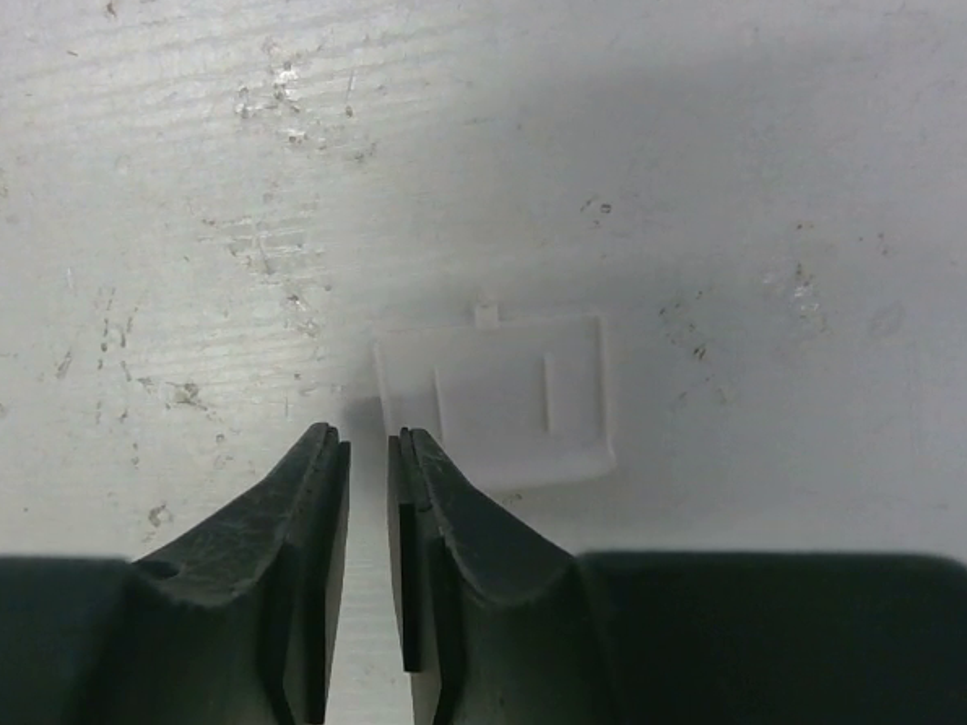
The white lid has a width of 5 cm.
